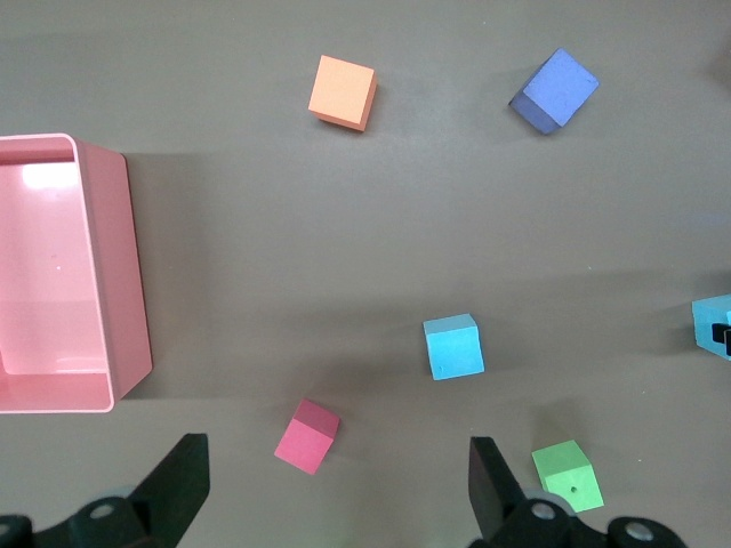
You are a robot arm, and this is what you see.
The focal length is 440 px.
(1) If a marble started at the lime-green foam cube near [567, 476] and rolled straight toward the left edge of the photo, would it cross the photo's centre line?
Solution: yes
(2) Which object has less sideways clearance from the picture's right border, the pink-red cube near [308, 438] or the lime-green foam cube near [567, 476]?
Solution: the lime-green foam cube
(3) The gripper is over the pink-red cube near [308, 438] and must go to the light blue block near [452, 337]. Which way across the image should it move, left or right?
Solution: right
(4) If this picture were rotated 90 degrees clockwise, which of the pink-red cube near [308, 438] or the light blue block near [452, 337] would be further left?
Solution: the pink-red cube
